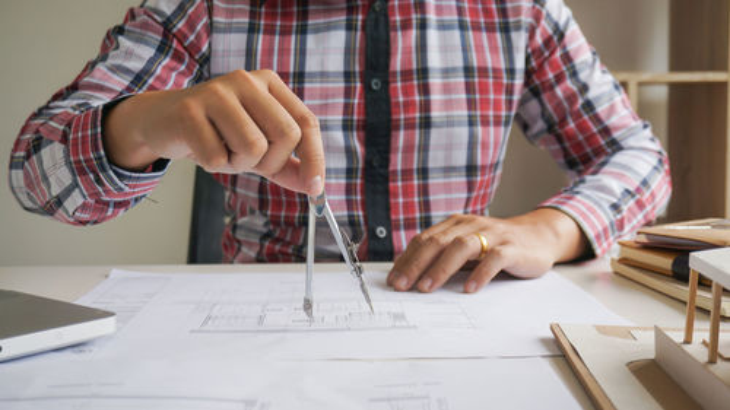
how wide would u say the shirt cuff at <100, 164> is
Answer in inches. About 4 inches across.
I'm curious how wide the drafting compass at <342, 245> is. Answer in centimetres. Looks like 4 centimetres.
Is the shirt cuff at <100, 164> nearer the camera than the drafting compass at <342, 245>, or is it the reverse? The drafting compass is in front.
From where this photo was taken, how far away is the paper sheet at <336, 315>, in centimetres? It's 75 centimetres away.
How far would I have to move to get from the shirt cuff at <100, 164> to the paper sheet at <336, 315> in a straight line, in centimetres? About 29 centimetres, straight-line.
